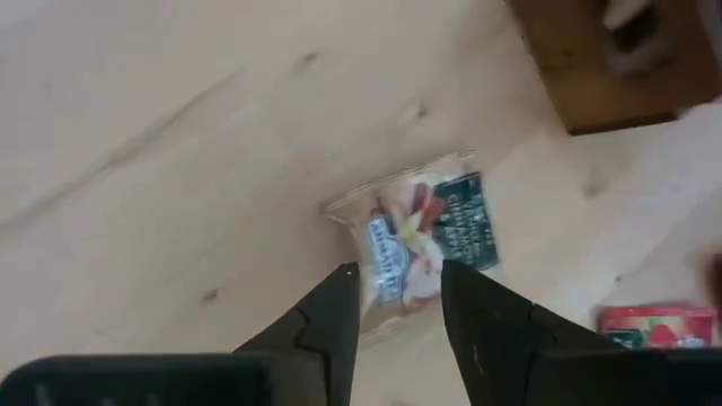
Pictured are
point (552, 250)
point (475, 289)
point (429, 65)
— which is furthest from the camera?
point (552, 250)

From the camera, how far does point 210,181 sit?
5.29 inches

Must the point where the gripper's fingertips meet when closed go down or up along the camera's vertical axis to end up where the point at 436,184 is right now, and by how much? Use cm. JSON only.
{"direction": "up", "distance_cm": 2.9}

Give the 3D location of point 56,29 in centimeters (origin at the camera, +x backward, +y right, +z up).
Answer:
(-11.9, -10.1, 5.8)

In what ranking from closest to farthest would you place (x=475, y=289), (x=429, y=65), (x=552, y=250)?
1. (x=475, y=289)
2. (x=429, y=65)
3. (x=552, y=250)

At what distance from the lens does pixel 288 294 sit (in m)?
0.144

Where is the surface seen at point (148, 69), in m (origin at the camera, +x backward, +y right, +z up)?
(-0.127, -0.076, 0.048)

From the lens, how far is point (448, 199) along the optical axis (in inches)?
6.16

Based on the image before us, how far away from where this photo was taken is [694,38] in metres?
0.115

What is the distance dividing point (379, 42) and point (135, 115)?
0.096 meters

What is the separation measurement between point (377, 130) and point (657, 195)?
162 mm

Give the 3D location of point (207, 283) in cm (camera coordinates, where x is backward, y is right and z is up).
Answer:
(-13.6, -5.9, -2.9)

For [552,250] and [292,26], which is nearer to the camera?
[292,26]

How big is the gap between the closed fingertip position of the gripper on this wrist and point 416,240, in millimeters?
43

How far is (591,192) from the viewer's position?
0.601 feet

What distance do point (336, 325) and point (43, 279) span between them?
0.116 metres

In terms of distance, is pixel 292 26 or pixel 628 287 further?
pixel 628 287

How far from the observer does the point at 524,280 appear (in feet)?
0.572

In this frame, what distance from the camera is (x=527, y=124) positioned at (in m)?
0.171

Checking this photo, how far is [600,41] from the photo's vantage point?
14.0 centimetres

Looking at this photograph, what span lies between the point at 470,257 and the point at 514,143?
5.7cm

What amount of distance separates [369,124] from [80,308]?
124 mm

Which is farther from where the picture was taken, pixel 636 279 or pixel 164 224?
pixel 636 279

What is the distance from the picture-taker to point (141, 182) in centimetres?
12.8

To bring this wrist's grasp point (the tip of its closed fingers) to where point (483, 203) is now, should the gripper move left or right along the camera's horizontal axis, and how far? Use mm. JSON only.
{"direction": "right", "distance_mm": 43}

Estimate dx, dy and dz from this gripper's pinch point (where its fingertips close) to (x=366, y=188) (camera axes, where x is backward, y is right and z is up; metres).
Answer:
(-0.041, -0.009, 0.026)
